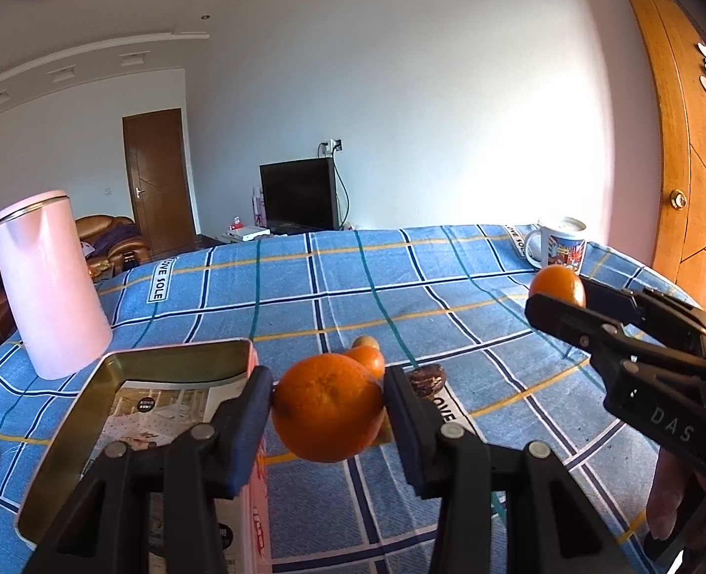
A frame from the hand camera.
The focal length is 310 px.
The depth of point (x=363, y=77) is 138.5 centimetres.
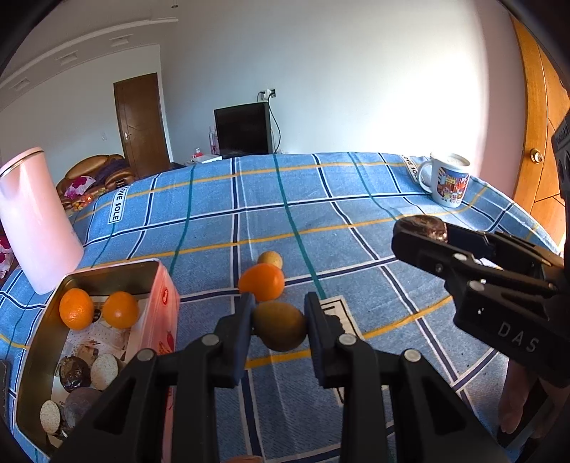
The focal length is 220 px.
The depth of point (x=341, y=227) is 28.4 centimetres.
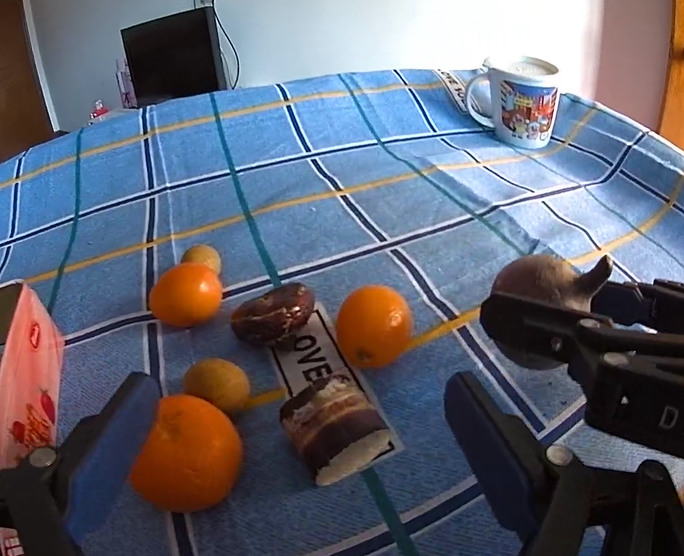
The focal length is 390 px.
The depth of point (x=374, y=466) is 14.1 centimetres.
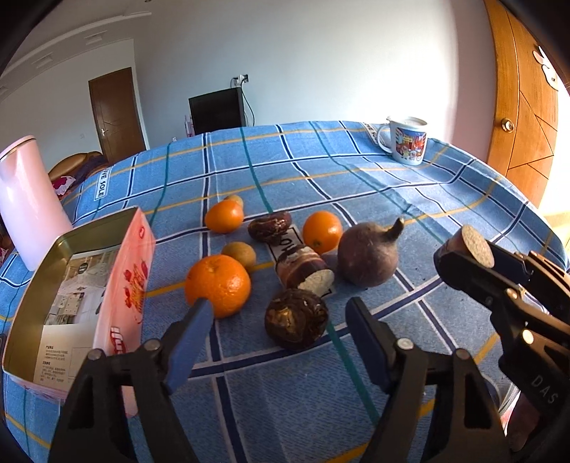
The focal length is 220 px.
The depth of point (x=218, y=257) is 14.8 centimetres.
